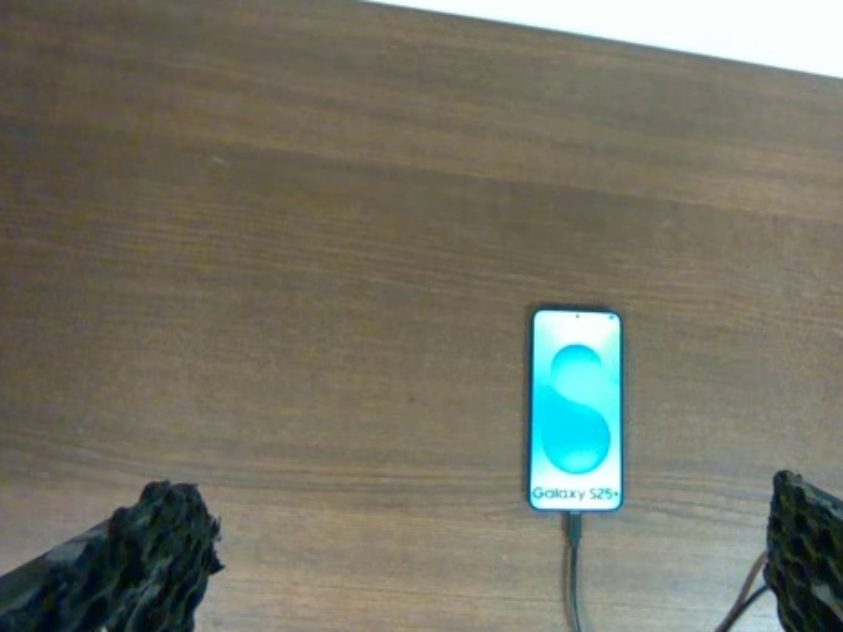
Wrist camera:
**Question:** lateral delta fingertips to the phone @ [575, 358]
**Answer:** 6.6 cm to the right

**Question:** What distance is the phone from the camera at?
**Answer:** approximately 47.9 cm

